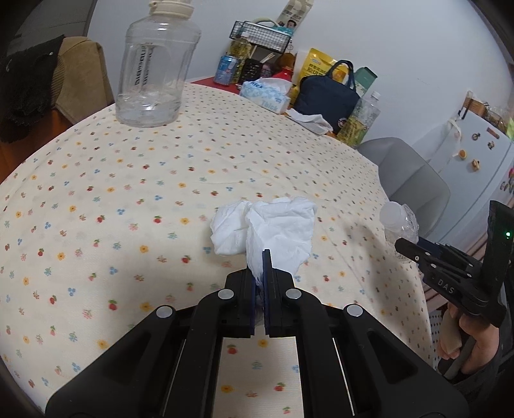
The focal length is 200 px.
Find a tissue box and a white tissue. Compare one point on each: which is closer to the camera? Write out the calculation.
Tissue box: pixel (268, 97), depth ≈ 50.0 cm
White tissue: pixel (281, 227), depth ≈ 13.7 cm
Depths: 13.7 < 50.0
Closer to the camera: white tissue
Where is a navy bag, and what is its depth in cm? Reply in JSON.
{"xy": [323, 96], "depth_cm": 59.3}
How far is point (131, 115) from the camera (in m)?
0.239
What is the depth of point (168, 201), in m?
0.183
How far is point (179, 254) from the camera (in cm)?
15.1
